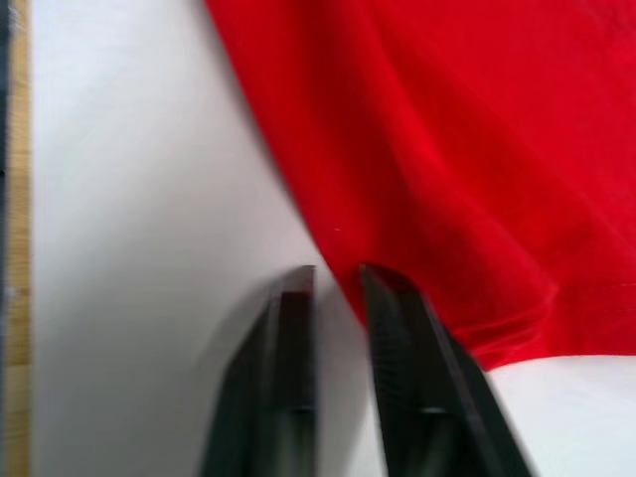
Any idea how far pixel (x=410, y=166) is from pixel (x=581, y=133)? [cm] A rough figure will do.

roughly 7cm

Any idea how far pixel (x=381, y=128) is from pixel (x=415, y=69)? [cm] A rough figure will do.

roughly 3cm

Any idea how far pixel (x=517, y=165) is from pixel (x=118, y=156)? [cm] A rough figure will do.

roughly 11cm

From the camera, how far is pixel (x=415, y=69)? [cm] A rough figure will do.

roughly 11cm

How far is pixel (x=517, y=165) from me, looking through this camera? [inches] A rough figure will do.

roughly 4in

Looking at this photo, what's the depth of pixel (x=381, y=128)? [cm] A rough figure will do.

roughly 10cm

